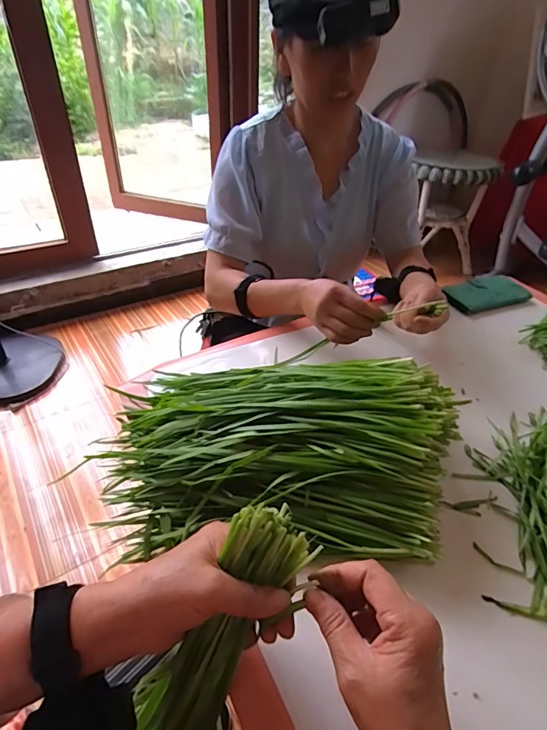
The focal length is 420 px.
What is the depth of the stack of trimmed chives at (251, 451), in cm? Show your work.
Endpoints: (85, 460), (446, 456)
Physical size ≈ 37.1 cm
Apparent size = √((446 - 85)² + (460 - 456)²) = 361 px
Distance from the camera = focal length × physical size / apparent size = 420 × 37.1 / 361 = 43.2 cm
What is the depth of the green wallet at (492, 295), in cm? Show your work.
Endpoints: (448, 303), (521, 285)
Physical size ≈ 13.9 cm
Apparent size = √((521 - 448)² + (303 - 285)²) = 75 px
Distance from the camera = focal length × physical size / apparent size = 420 × 13.9 / 75 = 77.8 cm
